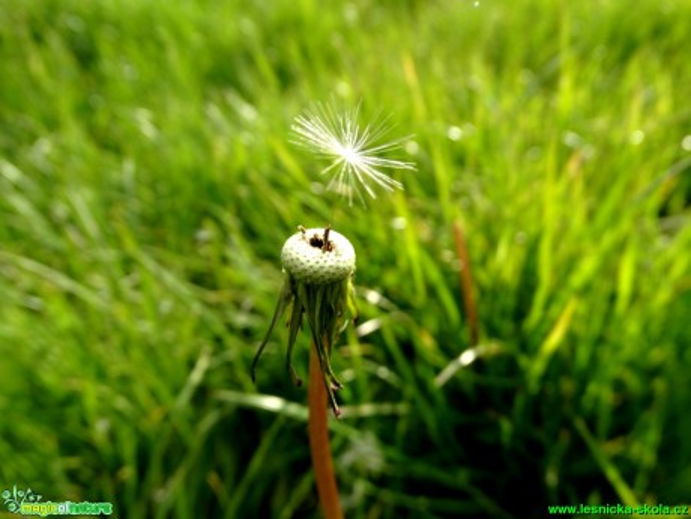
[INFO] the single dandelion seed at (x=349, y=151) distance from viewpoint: 15.0 centimeters
